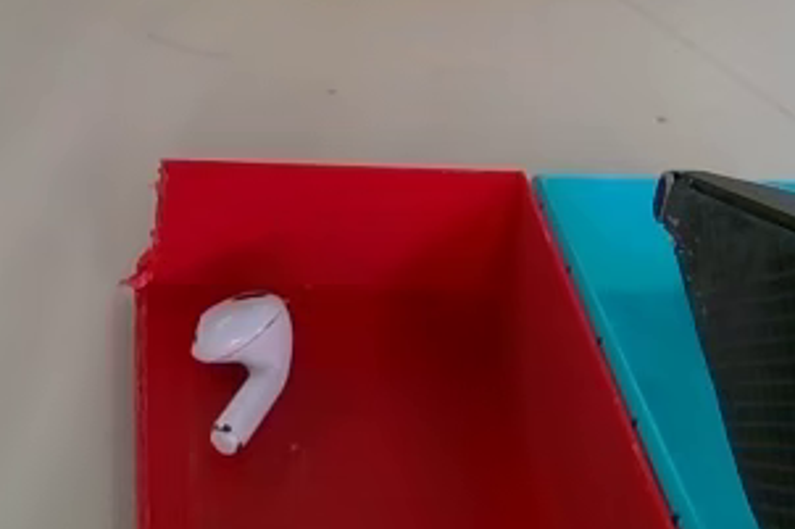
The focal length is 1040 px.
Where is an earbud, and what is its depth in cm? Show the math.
Location: (240, 330)
Edge pixels: (233, 297), (260, 423)
Span in pixels = √((260 − 233)² + (423 − 297)²) = 129 px
Actual span ≈ 2.4 cm
Distance = focal length × actual span ÷ span in pixels = 1040 × 2.4 ÷ 129 = 19.3 cm
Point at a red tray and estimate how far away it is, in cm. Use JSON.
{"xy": [446, 440], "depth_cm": 19.5}
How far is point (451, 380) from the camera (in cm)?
20.5
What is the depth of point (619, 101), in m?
0.29
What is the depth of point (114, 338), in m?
0.21
